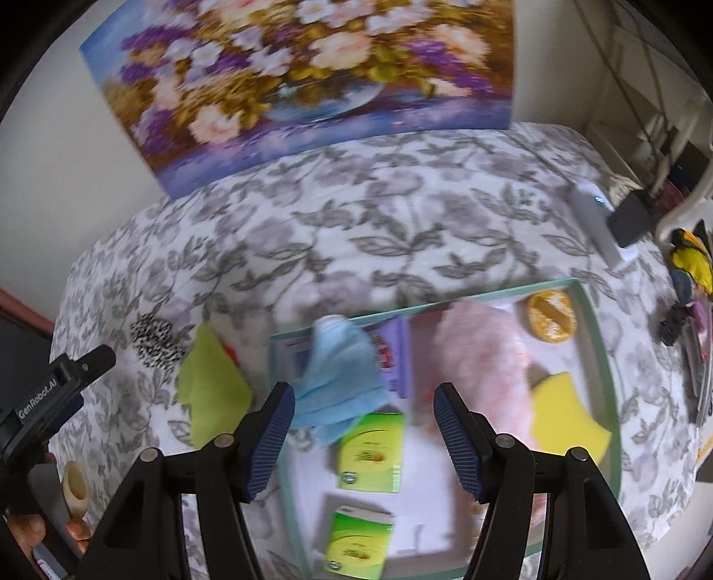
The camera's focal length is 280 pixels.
Checking: how far is the spot at (384, 288) from the spot at (548, 401), in metres? Just the number.
Answer: 0.178
Please report the distance between the lens and the spot at (264, 184). I need it in metres. Just the number.
Answer: 0.344
Please tell me the depth of the spot at (384, 288) as seen from the camera. I need it in metres. Just the number.
Answer: 0.260
Give me the depth of the spot at (548, 401). I need it in metres. Just the number.
Answer: 0.168
From where the camera stands, is the spot at (590, 282) or the spot at (428, 165) closer?
Answer: spot at (590, 282)
What is the depth value of the spot at (545, 312), in metres? Just the number.
Answer: 0.207
